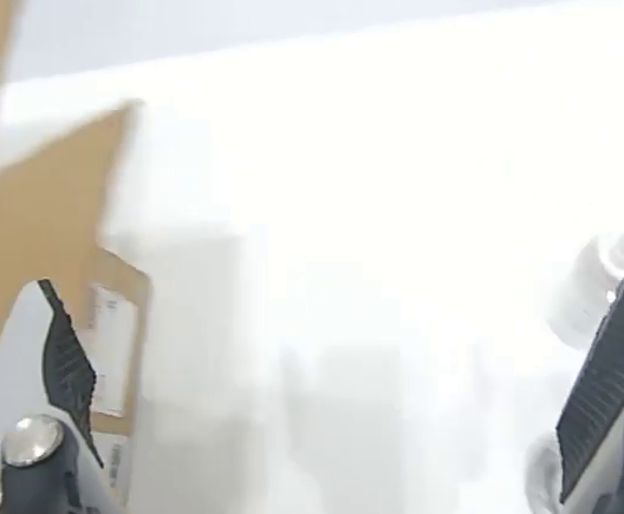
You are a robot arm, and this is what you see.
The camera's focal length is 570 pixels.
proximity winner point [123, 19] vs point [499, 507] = point [499, 507]
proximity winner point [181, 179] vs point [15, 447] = point [15, 447]
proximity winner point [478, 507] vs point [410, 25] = point [478, 507]
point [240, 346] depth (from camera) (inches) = 15.4
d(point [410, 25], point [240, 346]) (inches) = 10.8
